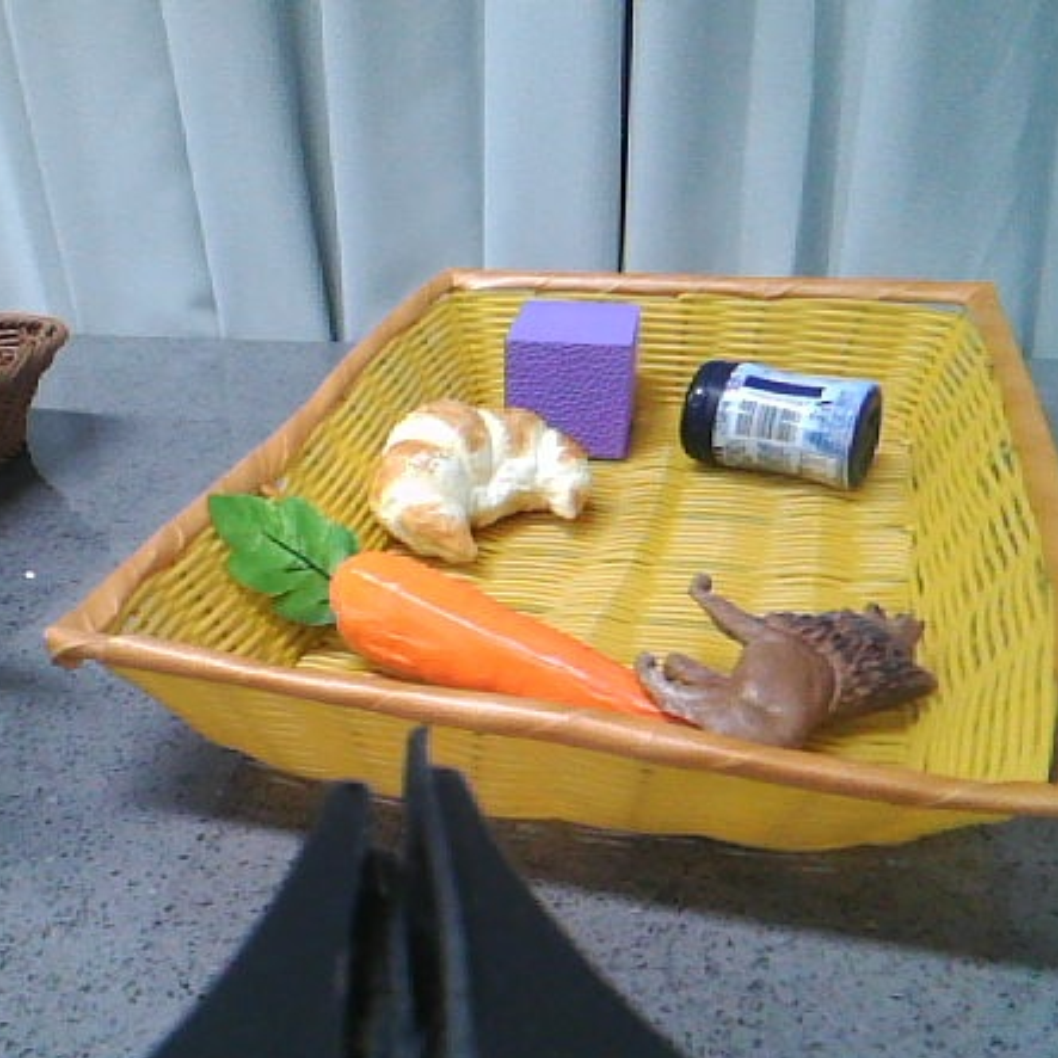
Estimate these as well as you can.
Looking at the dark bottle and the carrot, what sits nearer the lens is the carrot.
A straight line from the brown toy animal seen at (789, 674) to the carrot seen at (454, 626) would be 11 cm long.
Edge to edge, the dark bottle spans 5 cm.
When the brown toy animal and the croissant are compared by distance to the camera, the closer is the brown toy animal.
